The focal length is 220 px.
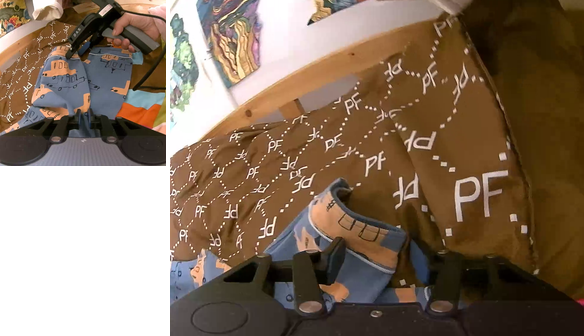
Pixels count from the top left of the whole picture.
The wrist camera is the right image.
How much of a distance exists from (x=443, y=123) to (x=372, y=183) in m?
0.09

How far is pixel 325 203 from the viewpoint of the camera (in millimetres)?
162

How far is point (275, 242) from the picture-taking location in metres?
0.20

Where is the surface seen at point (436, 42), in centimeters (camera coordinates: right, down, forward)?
(6.6, -14.1, 21.3)

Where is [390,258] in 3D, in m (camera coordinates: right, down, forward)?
(0.010, 0.065, 0.149)

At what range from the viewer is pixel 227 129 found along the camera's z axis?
471mm

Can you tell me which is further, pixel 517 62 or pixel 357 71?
pixel 357 71

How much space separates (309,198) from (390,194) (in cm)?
10.0

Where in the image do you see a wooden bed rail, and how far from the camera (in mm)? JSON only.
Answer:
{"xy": [302, 84], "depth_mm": 410}

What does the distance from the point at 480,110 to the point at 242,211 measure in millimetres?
369

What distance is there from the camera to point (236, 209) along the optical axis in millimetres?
325

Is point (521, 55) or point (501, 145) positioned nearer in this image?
point (501, 145)

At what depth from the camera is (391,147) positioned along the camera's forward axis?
202mm

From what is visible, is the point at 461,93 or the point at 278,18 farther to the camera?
the point at 278,18

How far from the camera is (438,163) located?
139 mm

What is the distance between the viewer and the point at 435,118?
0.18m

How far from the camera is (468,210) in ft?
0.35

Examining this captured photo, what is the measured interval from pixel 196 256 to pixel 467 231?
0.47 metres
